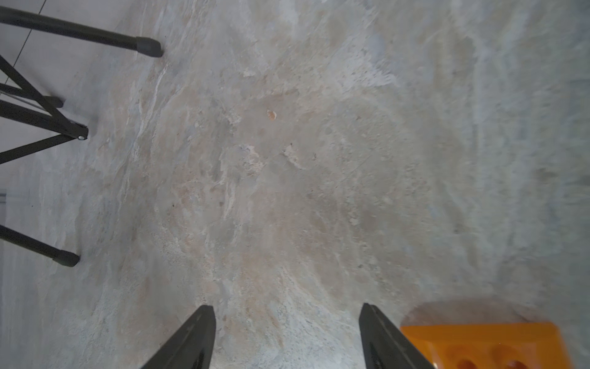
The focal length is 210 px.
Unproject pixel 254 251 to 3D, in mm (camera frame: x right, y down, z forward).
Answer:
(-26, 44, 173)

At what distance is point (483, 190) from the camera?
4.34 inches

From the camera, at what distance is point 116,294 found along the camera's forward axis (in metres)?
0.26

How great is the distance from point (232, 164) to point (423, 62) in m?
0.16

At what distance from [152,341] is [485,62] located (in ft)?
1.14

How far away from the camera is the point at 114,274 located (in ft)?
0.88

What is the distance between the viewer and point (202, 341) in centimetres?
8.0

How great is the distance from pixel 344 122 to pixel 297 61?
0.07 meters

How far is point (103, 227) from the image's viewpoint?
0.29 metres

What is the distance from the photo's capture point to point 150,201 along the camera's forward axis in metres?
0.25

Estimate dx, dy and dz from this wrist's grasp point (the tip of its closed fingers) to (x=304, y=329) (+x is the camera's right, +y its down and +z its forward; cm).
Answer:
(1.3, 3.8, 5.2)

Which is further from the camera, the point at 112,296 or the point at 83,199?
the point at 83,199

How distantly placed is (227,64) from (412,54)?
16.5cm

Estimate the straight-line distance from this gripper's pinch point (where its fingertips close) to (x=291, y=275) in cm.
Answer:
6.1

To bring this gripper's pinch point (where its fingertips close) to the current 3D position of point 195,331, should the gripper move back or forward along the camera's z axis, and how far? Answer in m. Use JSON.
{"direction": "back", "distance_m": 0.020}

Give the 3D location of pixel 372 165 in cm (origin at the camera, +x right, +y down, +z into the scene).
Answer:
(5.7, -1.8, 13.7)

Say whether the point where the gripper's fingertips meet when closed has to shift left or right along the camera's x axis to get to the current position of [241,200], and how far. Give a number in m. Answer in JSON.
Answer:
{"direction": "left", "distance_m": 0.040}

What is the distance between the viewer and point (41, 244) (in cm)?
28.3

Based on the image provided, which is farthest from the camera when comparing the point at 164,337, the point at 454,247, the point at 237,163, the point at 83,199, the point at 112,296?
the point at 83,199

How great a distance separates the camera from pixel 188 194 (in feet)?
0.71

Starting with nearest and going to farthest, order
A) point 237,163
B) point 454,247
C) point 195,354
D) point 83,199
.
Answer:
point 195,354
point 454,247
point 237,163
point 83,199

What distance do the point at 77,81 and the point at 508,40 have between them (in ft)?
1.95

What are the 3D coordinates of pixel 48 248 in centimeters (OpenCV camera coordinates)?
(-33.1, 6.9, 28.7)

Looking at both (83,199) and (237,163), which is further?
(83,199)

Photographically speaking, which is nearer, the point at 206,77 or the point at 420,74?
the point at 420,74

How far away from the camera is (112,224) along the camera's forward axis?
0.28m

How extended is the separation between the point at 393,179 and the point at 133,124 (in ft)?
1.07
